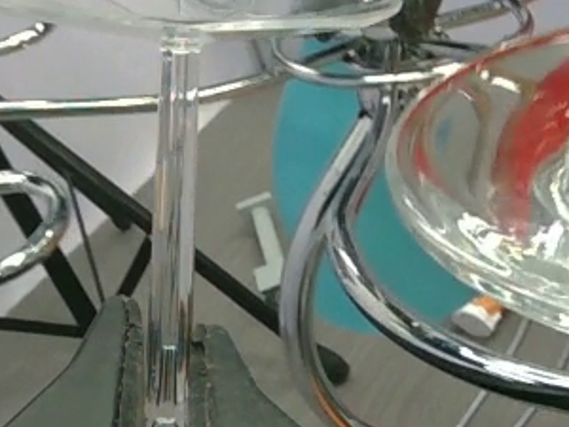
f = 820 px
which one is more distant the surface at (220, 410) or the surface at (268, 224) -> surface at (268, 224)
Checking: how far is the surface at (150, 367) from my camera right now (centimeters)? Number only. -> 11.9
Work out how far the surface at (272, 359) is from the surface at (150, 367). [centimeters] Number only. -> 49.5
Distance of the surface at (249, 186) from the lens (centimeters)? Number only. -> 81.5
